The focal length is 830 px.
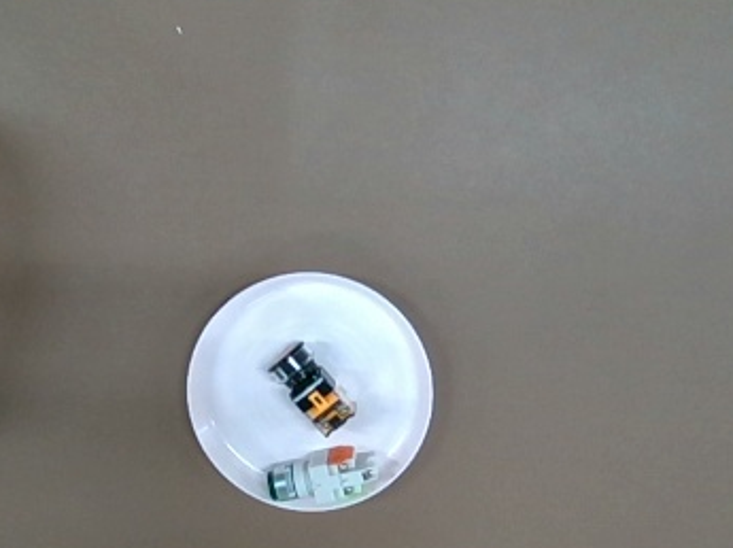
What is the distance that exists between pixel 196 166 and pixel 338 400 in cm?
20.1

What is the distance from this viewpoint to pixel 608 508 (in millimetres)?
631

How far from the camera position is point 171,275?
62.1cm

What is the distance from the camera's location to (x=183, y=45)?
23.77 inches

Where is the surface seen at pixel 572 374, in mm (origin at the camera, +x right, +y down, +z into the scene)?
(156, 77, 621)

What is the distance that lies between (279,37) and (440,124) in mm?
131

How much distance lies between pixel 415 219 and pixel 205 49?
0.19 m

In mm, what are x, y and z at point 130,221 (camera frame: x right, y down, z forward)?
(-176, -38, 617)

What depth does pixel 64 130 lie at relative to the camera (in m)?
0.61

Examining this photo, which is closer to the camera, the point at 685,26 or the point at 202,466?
the point at 685,26

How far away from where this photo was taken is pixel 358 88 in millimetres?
604

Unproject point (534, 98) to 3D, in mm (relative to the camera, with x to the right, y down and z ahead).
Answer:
(120, -124, 602)

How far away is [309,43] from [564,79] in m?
0.18

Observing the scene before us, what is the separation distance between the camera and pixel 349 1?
1.961 feet

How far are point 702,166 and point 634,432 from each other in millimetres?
203

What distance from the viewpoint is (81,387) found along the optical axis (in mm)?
631

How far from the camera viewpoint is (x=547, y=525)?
24.96 inches

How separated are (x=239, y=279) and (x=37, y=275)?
0.15m

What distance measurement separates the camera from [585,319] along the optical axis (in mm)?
617
